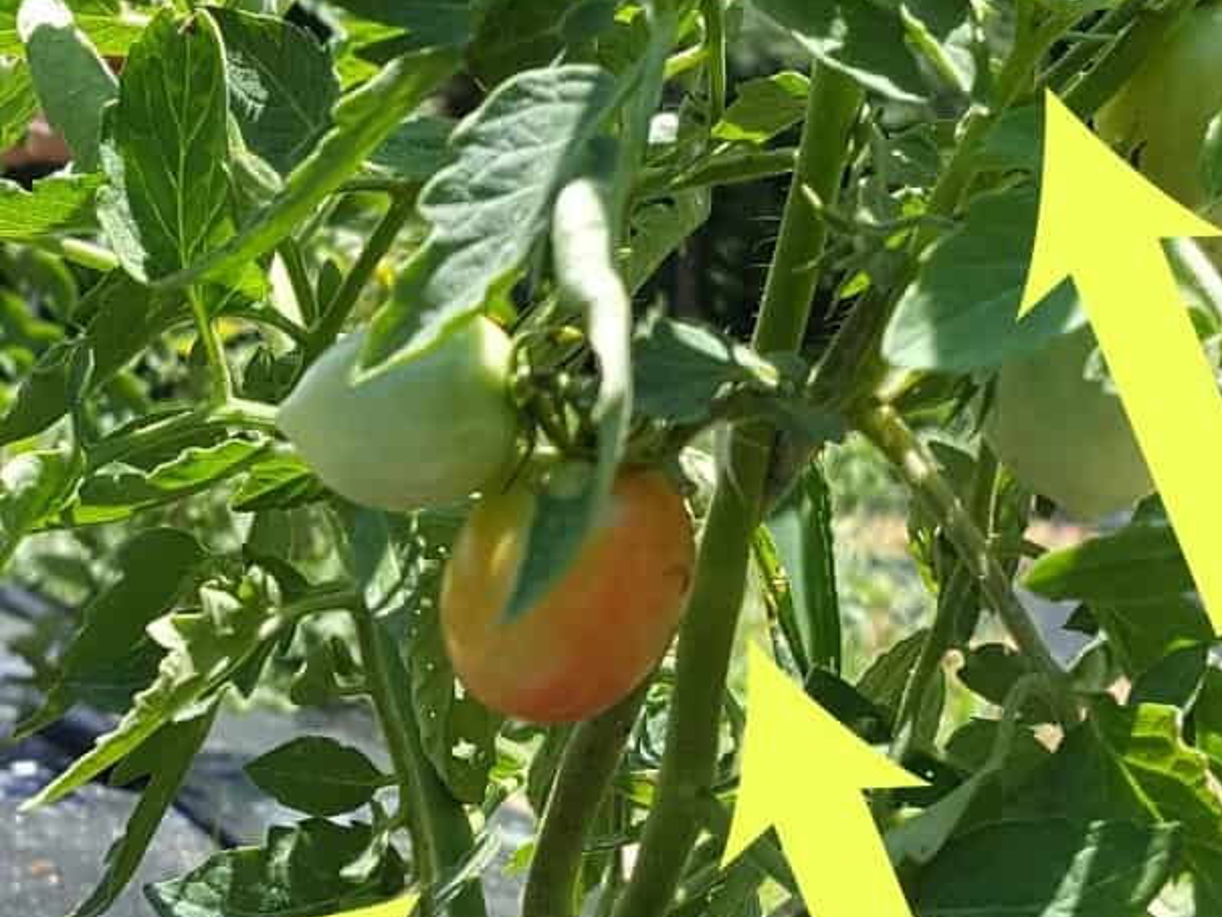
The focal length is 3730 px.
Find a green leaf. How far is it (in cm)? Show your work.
Location: (613, 362)
Opposite edges: (524, 610), (608, 144)
Span in the image = sqrt((608 - 524)^2 + (610 - 144)^2) = 474 px
Actual span: about 8.7 cm
Distance = focal length * actual span / span in the image = 3730 * 8.7 / 474 = 68.5 cm
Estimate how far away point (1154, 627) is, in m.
0.817
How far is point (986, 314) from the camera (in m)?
0.726
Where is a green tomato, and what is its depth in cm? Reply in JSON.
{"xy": [1196, 99], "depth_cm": 81.4}
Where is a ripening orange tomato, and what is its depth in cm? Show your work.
Location: (576, 604)
Opposite edges: (457, 673), (689, 524)
Span in the image = sqrt((689 - 457)^2 + (673 - 524)^2) = 276 px
Actual span: about 5.8 cm
Distance = focal length * actual span / span in the image = 3730 * 5.8 / 276 = 78.4 cm
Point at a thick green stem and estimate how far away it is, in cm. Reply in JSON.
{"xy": [750, 451], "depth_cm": 86.9}
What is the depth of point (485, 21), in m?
0.766
